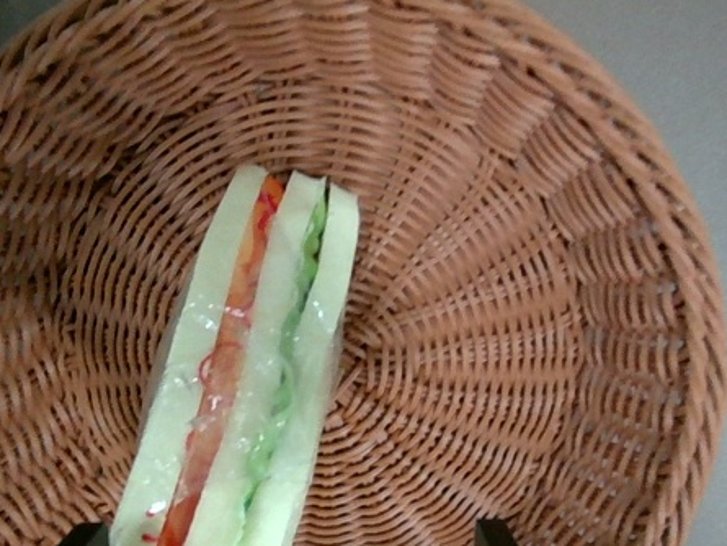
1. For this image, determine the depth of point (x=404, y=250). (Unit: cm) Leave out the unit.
24
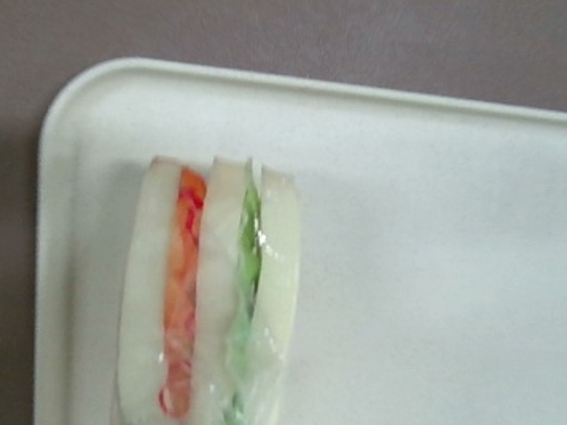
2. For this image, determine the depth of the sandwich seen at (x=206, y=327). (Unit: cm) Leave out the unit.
17
